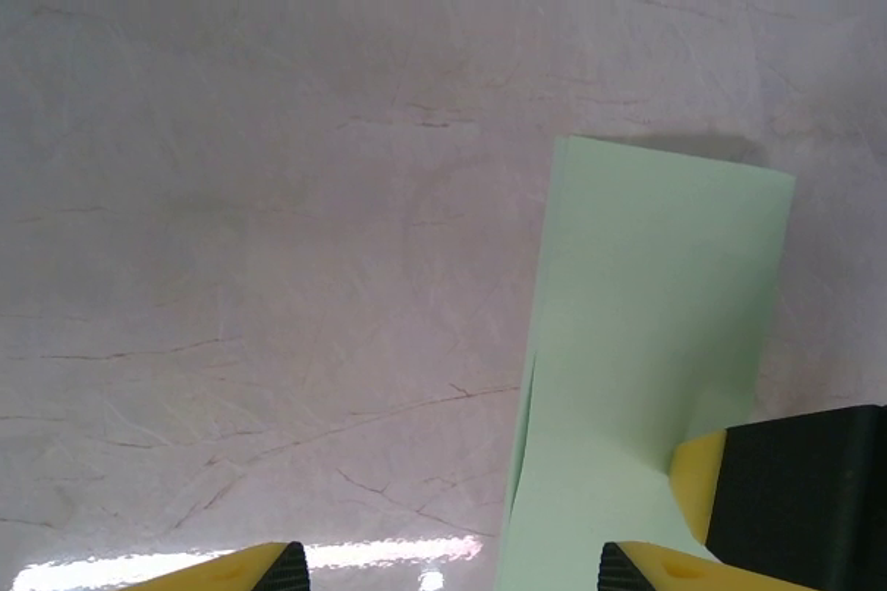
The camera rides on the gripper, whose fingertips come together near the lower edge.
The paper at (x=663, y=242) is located 15 centimeters from the end effector's fingertips.
